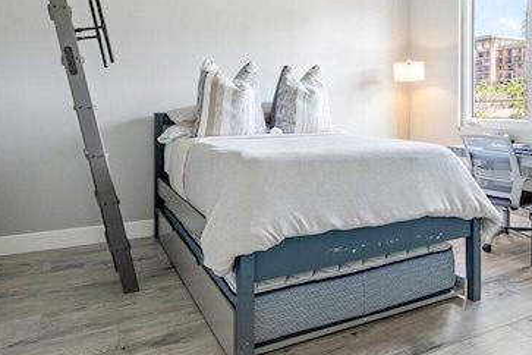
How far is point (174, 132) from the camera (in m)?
3.004
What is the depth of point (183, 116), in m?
3.082
